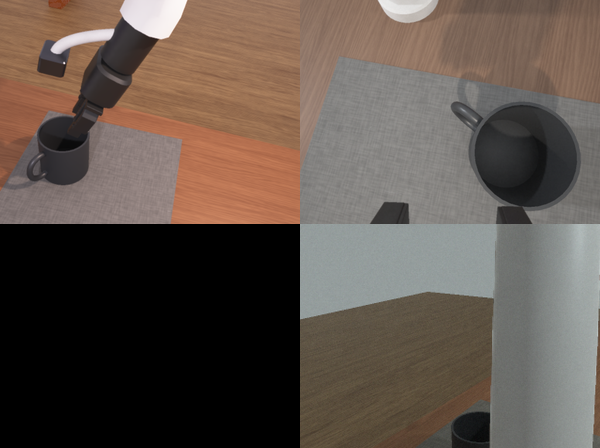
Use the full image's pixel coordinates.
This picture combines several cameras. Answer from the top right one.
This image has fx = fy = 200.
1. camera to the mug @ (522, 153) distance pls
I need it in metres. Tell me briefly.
From the lens, the mug @ (522, 153) is about 0.246 metres away.
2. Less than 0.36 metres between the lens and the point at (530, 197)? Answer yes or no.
yes
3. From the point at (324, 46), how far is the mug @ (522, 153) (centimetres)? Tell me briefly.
The segment joining the point at (324, 46) and the mug @ (522, 153) has a length of 31.8 centimetres.
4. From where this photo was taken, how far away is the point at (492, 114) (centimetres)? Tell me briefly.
The range from the camera to the point at (492, 114) is 17.3 centimetres.
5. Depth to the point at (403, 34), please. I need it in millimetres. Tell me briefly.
In this image, the depth of the point at (403, 34) is roughly 295 millimetres.
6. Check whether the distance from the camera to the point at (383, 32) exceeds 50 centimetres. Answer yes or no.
no
